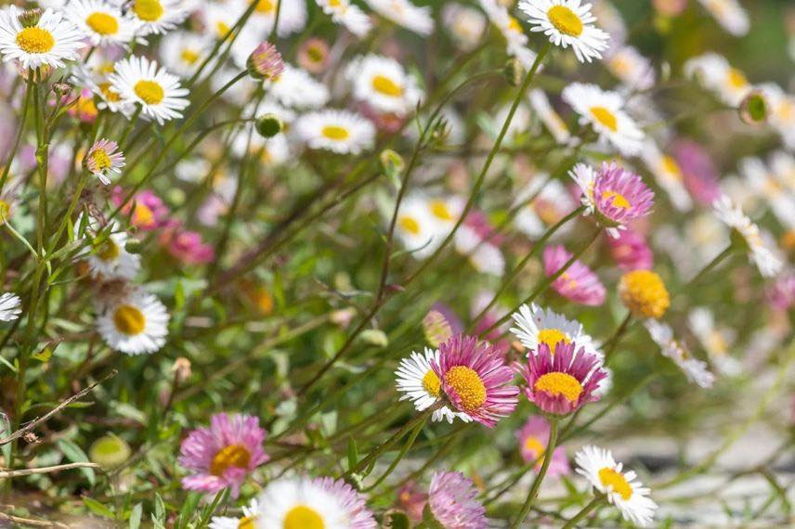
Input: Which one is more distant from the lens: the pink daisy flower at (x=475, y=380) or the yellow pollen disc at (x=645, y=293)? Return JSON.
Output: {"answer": "yellow pollen disc"}
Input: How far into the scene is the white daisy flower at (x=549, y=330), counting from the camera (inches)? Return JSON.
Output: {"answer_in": 10.4}
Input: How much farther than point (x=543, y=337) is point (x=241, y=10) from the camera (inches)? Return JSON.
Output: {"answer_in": 3.3}
